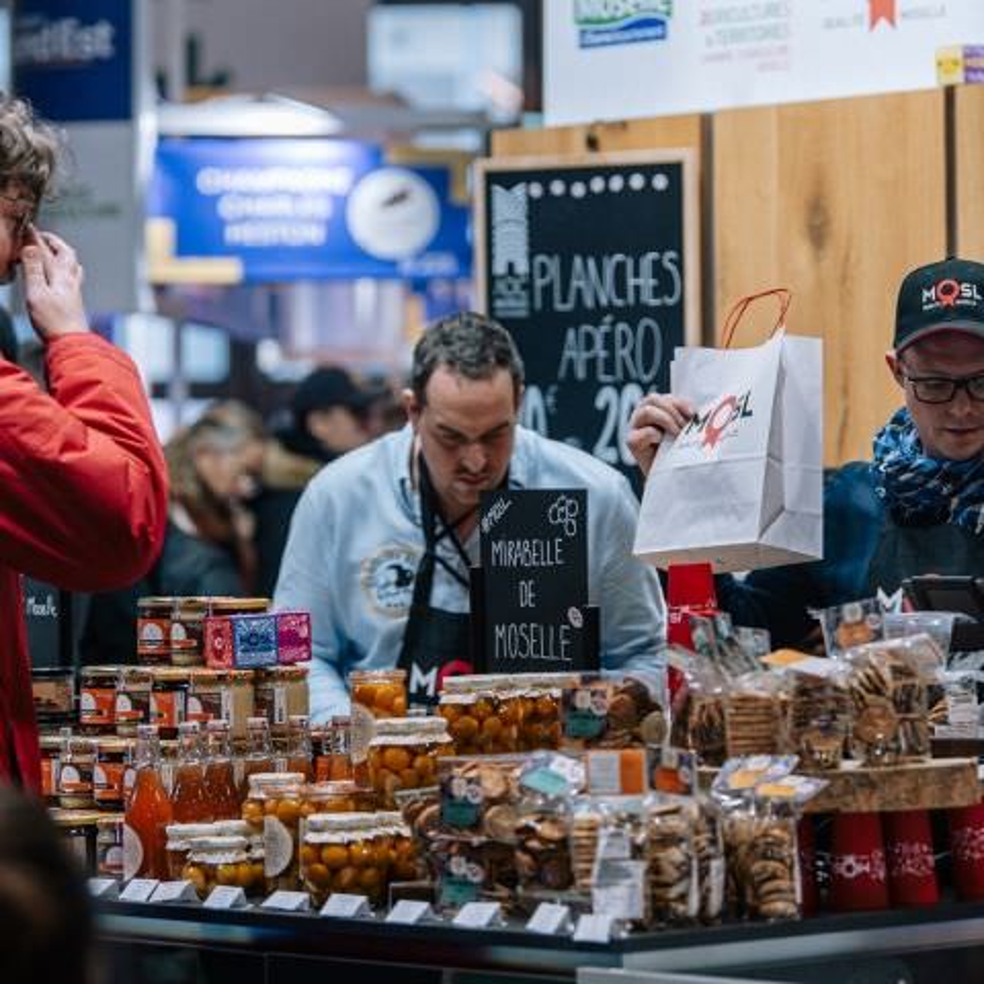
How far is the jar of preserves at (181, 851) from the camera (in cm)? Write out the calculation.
Edge pixels: (184, 823), (184, 878)
Physical size ≈ 8.3 cm
Size in the image = 878 − 823 = 55 px
Focal length ≈ 3630 px
Distance from the camera = focal length × physical size / size in the image = 3630 × 8.3 / 55 = 547.8 cm
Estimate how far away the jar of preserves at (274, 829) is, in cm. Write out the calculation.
Edge pixels: (280, 772), (268, 890)
Physical size ≈ 17.3 cm
Size in the image = √((280 − 268)² + (890 − 772)²) = 119 px
Distance from the camera = focal length × physical size / size in the image = 3630 × 17.3 / 119 = 527.7 cm
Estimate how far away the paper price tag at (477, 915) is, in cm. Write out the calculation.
Edge pixels: (452, 920), (502, 919)
Physical size ≈ 6.6 cm
Size in the image = √((502 − 452)² + (920 − 919)²) = 50 px
Distance from the camera = focal length × physical size / size in the image = 3630 × 6.6 / 50 = 479.2 cm
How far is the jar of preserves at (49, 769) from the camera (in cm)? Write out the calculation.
Edge pixels: (50, 735), (50, 802)
Physical size ≈ 11.6 cm
Size in the image = 802 − 735 = 67 px
Distance from the camera = focal length × physical size / size in the image = 3630 × 11.6 / 67 = 628.5 cm
